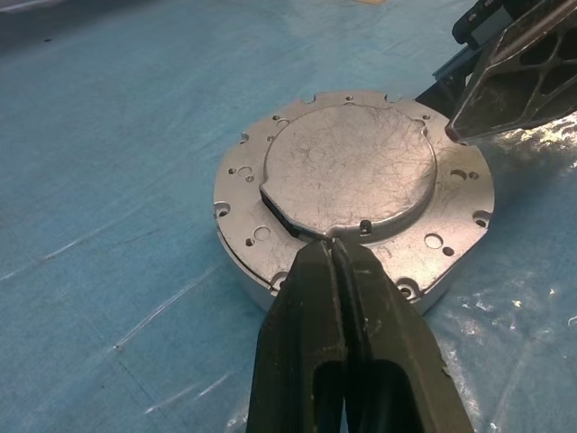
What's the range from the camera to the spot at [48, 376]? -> The depth is 12 centimeters.
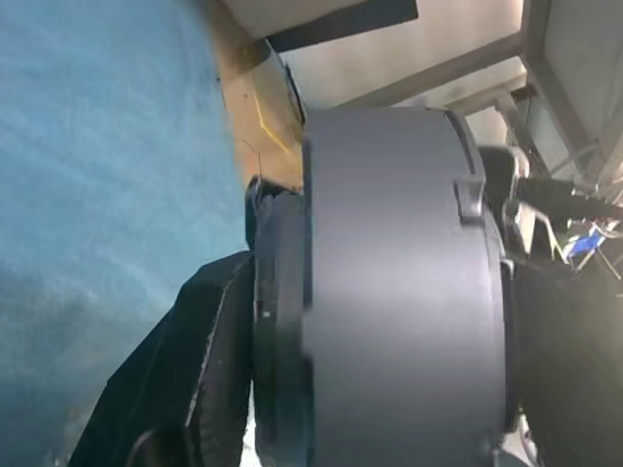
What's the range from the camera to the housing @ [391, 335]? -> The depth is 8 centimeters.
